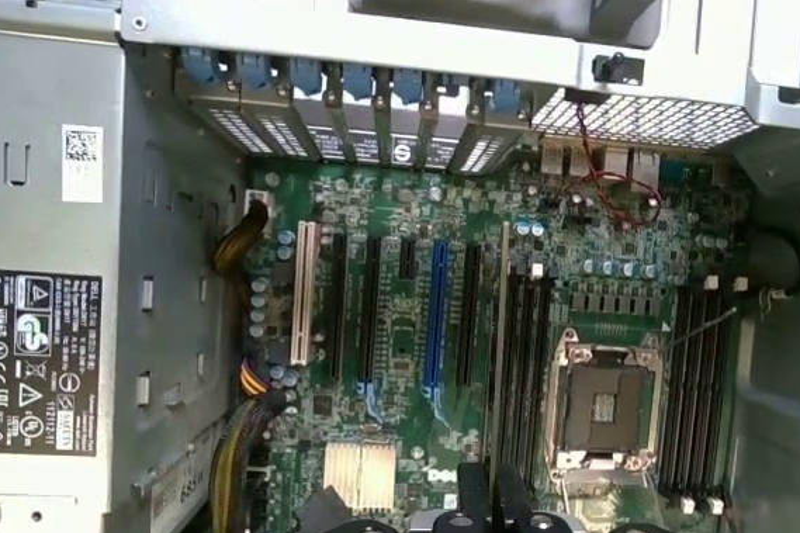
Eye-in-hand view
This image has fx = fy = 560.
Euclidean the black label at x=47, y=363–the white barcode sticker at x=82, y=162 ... 7 centimetres
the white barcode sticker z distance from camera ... 19 centimetres
